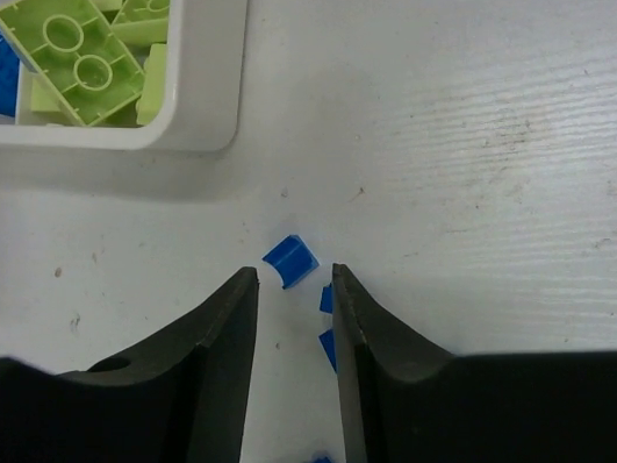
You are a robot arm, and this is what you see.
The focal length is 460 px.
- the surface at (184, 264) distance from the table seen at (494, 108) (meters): 0.144
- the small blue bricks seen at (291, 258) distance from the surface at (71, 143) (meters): 0.089
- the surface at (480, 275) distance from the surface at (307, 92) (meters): 0.099
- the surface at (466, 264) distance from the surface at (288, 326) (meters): 0.075
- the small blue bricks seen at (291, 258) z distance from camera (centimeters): 18.4
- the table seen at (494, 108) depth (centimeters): 16.6
